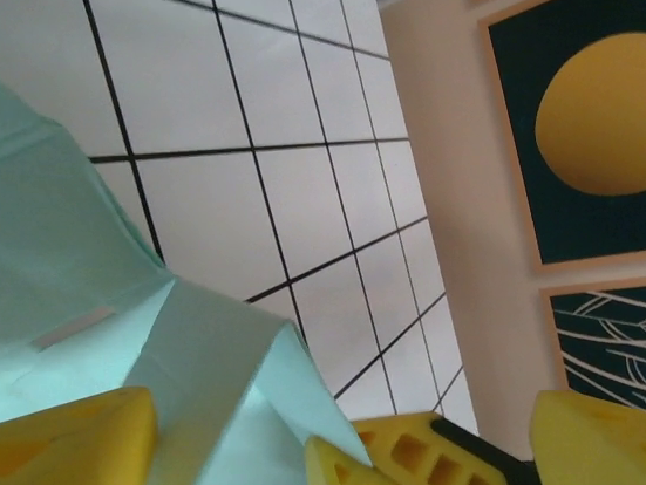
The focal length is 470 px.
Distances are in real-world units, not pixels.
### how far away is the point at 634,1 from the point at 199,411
About 24.0 inches apart.

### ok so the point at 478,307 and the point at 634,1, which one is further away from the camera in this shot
It's the point at 478,307.

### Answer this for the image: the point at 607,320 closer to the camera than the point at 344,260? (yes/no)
No

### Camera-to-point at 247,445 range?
That's 6.4 inches.

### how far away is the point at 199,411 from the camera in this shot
Looks like 3.7 inches.

